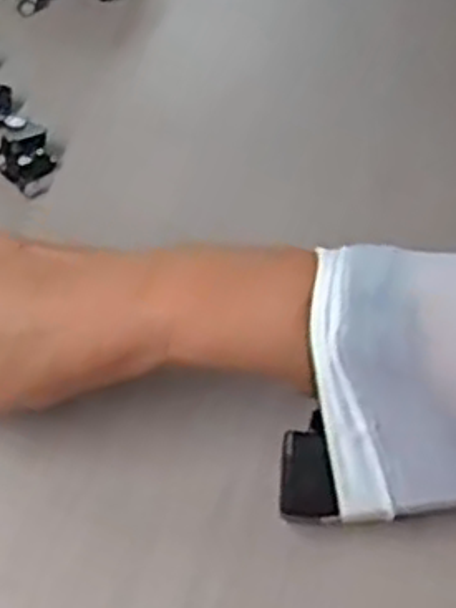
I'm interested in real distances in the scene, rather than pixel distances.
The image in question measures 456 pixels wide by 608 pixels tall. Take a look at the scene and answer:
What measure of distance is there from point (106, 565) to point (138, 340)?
8.5 cm

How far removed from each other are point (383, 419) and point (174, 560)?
93 millimetres

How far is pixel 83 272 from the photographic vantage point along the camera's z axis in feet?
1.27

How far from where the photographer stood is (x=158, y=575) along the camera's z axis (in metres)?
0.39

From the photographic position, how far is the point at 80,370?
1.245ft

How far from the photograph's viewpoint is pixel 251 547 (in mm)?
393

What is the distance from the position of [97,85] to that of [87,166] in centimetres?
4.9

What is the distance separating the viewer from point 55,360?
0.38 metres

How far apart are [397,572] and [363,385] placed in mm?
77

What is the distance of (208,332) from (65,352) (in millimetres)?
52

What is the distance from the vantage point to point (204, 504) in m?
0.40

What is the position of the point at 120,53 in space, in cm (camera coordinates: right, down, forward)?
(-6.4, -14.9, 61.6)

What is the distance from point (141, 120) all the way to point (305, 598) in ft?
1.04

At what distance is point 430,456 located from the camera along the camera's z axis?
0.37 metres

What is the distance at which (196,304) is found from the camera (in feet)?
1.25

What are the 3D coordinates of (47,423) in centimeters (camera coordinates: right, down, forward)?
(-7.1, 4.7, 41.4)

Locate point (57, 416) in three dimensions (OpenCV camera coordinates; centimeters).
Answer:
(-6.7, 4.4, 41.3)

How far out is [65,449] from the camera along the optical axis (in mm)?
409
